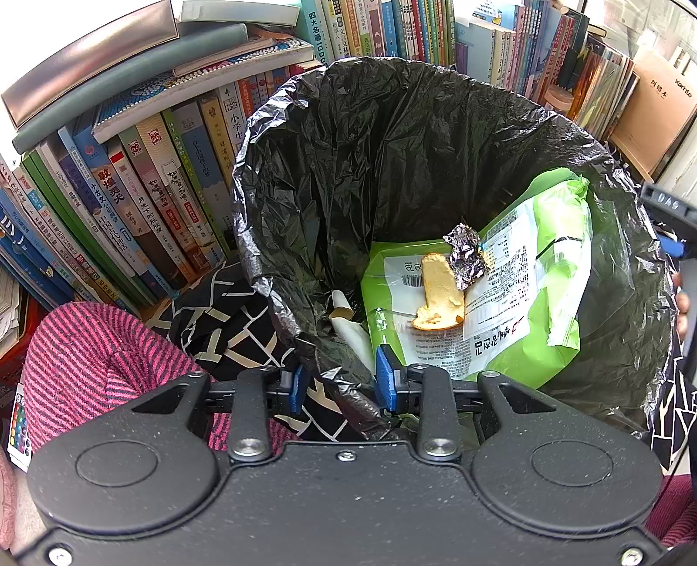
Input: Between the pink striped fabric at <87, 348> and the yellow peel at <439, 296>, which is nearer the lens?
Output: the pink striped fabric
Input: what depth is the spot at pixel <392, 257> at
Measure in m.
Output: 0.332 m
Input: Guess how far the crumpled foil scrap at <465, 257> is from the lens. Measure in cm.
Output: 25.9 cm
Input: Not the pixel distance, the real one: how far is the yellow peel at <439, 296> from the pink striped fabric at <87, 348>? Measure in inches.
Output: 10.5 in
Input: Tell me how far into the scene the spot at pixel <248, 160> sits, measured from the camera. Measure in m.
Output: 0.132 m
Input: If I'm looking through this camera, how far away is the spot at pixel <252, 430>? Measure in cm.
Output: 6.5 cm
